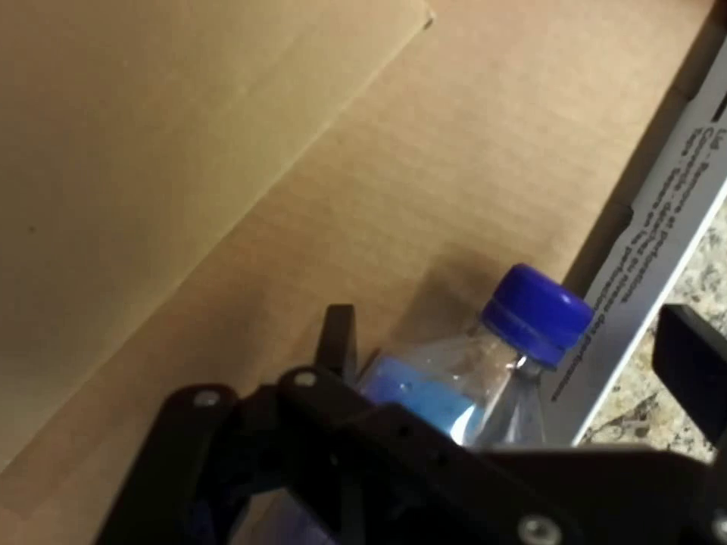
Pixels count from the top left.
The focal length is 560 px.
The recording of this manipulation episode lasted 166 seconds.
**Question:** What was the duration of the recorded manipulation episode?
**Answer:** 166 seconds

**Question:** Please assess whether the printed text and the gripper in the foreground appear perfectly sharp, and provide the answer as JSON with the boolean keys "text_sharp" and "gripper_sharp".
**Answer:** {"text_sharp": false, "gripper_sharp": false}

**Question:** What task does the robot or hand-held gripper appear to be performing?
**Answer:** Possibly picking up or placing a bottle

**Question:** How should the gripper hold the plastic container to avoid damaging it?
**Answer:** Grip it gently, without crushing it

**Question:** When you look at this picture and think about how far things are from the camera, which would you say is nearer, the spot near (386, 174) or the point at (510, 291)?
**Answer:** the point at (510, 291)

